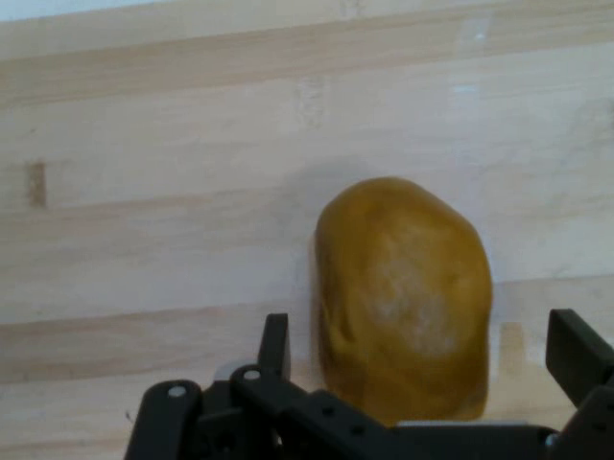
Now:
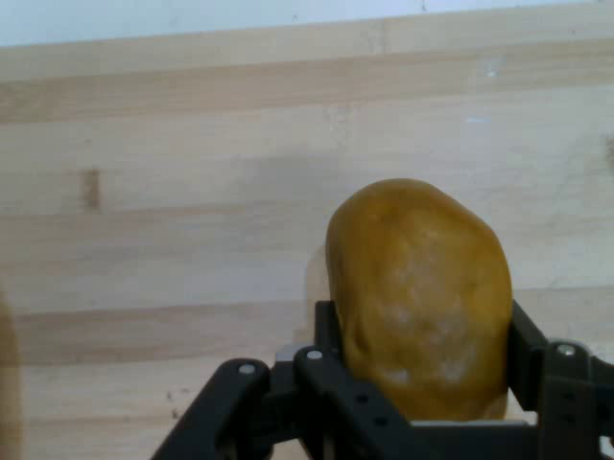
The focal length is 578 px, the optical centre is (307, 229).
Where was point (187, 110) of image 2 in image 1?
[139, 92]
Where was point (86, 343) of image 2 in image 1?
[35, 358]
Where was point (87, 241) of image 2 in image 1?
[32, 244]
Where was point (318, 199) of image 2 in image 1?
[290, 187]
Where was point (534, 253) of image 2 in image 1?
[535, 238]
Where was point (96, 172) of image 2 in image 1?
[42, 166]
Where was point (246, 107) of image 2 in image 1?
[205, 86]
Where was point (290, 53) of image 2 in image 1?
[252, 22]
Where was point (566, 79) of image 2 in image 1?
[565, 38]
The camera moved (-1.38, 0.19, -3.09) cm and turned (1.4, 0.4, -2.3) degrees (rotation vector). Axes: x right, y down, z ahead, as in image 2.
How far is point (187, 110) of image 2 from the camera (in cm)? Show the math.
Match in image 1: (139, 92)
Lens distortion: small
Corrected for the turn = (139, 92) rotated by (-1.4, -0.4, 2.3) degrees = (141, 100)
Shift in x = 141 - 187 = -46 px
Pixels from centre = 141 - 307 = -166 px
Depth = (focal length × move right - pixels from centre × move ahead) / shift = (578 × (-1.38) - (-166) × (-3.09)) / (-46) = (-797.64 - 512.94) / (-46) = -1310.58 / (-46) = 28.5 cm
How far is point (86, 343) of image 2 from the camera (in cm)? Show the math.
Match in image 1: (35, 358)
Lens distortion: small
Corrected for the turn = (35, 358) rotated by (-1.4, -0.4, 2.3) degrees = (23, 362)
Shift in x = 23 - 86 = -63 px
Pixels from centre = 23 - 307 = -284 px
Depth = (focal length × move right - pixels from centre × move ahead) / shift = (578 × (-1.38) - (-284) × (-3.09)) / (-63) = (-797.64 - 877.56) / (-63) = -1675.2 / (-63) = 26.6 cm
